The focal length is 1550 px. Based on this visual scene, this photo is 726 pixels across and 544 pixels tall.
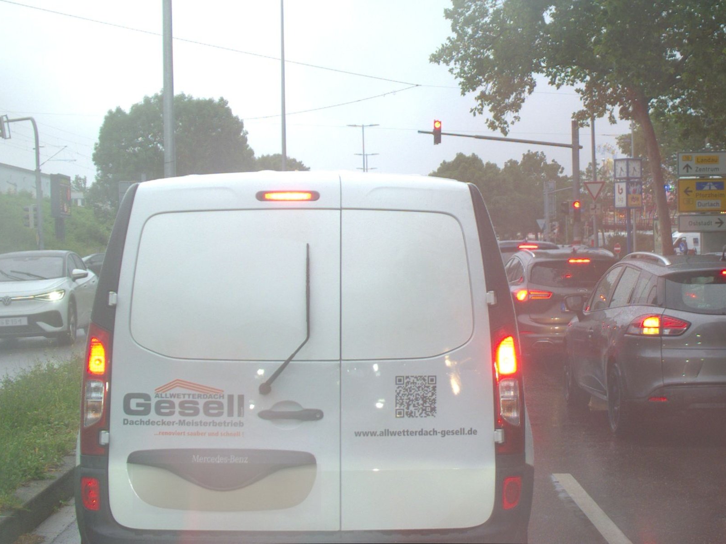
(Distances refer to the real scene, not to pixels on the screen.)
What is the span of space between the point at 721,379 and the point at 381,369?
611 centimetres

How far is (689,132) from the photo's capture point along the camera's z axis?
4335 centimetres

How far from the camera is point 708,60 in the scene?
3819cm

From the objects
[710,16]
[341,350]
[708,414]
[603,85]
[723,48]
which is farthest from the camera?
[603,85]

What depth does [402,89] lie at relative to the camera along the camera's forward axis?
18.3 feet

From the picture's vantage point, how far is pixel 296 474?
5.56 metres

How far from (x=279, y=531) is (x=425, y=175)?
1.38m

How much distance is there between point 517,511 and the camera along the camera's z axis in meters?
5.65

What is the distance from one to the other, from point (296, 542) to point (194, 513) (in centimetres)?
39

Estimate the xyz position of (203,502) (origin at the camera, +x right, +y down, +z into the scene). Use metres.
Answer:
(-0.57, 0.82, 5.61)

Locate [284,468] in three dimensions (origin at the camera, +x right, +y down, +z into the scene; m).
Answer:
(-0.28, 0.70, 5.57)

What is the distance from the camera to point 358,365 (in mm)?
5615

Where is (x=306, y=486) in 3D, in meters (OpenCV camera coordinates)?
(-0.20, 0.76, 5.55)

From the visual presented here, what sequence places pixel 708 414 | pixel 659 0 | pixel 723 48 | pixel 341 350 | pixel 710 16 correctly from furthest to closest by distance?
pixel 710 16 → pixel 659 0 → pixel 723 48 → pixel 708 414 → pixel 341 350

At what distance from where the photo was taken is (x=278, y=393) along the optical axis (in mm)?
5558

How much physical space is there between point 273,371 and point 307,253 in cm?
44

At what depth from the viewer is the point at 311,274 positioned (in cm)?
565

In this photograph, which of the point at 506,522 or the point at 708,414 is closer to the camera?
the point at 506,522

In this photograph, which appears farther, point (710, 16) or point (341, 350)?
point (710, 16)

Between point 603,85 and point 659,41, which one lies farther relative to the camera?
point 603,85

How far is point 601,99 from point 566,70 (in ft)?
24.4

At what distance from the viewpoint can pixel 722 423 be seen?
11471 millimetres

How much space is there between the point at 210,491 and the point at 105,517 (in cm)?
40
